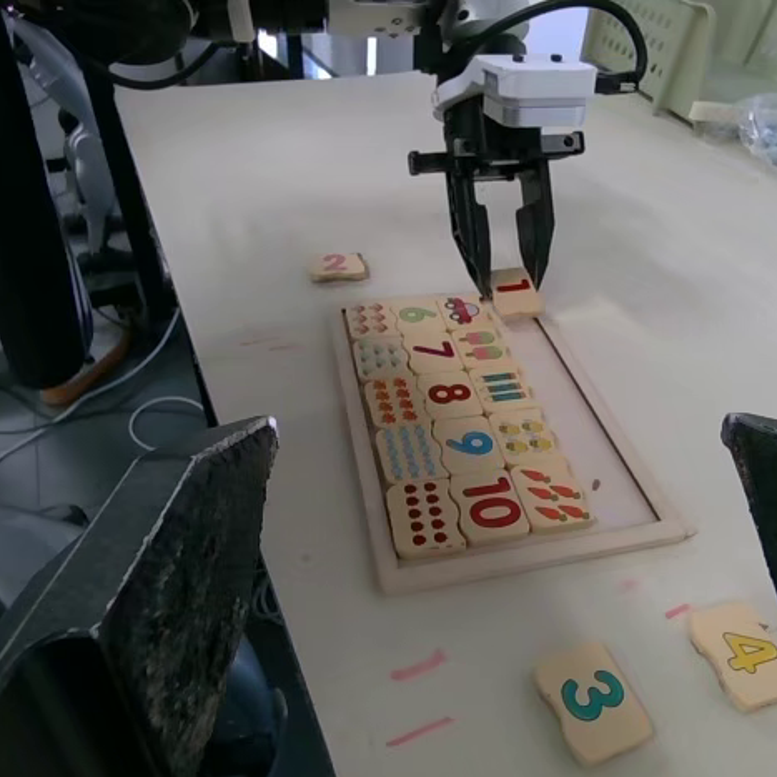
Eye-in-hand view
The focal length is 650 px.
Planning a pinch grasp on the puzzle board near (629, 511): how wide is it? About 0.127 meters.
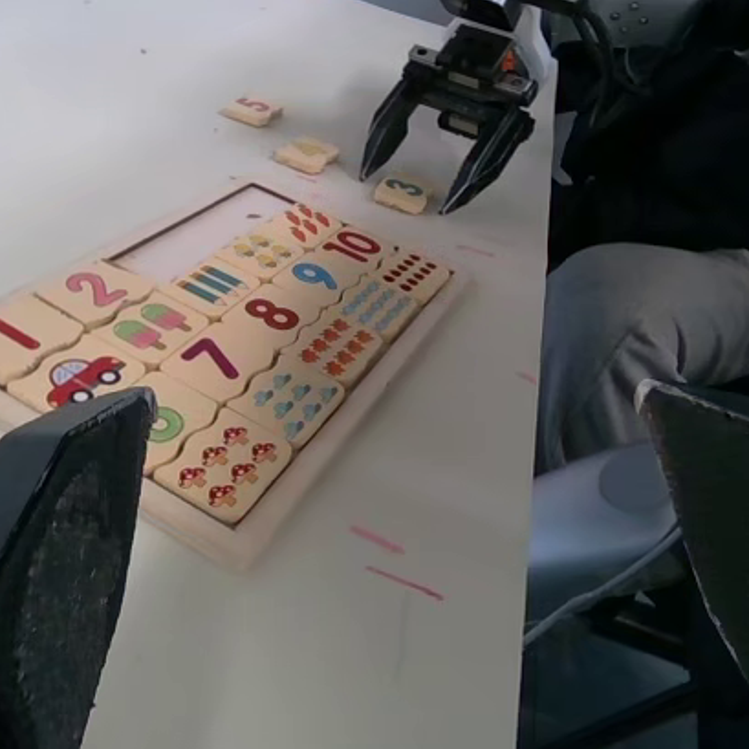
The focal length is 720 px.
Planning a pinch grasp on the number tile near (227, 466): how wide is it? About 0.028 meters.
